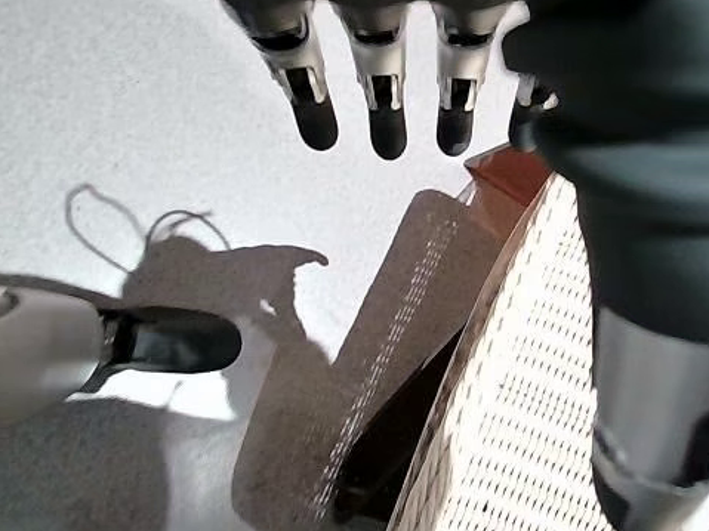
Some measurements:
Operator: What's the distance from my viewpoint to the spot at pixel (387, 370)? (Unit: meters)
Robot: 0.624 meters from the camera.
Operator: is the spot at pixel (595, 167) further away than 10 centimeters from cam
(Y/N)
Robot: N.
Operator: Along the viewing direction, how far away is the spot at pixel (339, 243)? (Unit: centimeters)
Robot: Looks like 64.1 centimeters.
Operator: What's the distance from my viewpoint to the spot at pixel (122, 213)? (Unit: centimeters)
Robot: Around 59.4 centimeters.
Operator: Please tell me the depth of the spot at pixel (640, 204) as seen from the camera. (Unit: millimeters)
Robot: Depth: 58 millimeters.
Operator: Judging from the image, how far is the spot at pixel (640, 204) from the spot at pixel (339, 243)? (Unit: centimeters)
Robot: About 58.6 centimeters apart.
